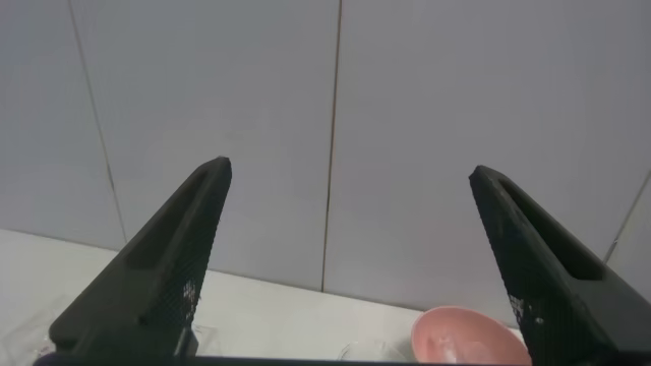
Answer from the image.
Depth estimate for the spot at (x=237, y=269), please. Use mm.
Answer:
The spot at (x=237, y=269) lies at roughly 616 mm from the camera.
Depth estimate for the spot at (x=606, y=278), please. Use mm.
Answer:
The spot at (x=606, y=278) lies at roughly 76 mm from the camera.
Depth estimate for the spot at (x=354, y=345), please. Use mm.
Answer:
The spot at (x=354, y=345) lies at roughly 498 mm from the camera.
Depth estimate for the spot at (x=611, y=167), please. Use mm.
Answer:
The spot at (x=611, y=167) lies at roughly 412 mm from the camera.
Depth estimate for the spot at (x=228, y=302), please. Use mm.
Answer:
The spot at (x=228, y=302) lies at roughly 562 mm from the camera.
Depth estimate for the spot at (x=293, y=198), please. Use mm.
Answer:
The spot at (x=293, y=198) lies at roughly 527 mm from the camera.
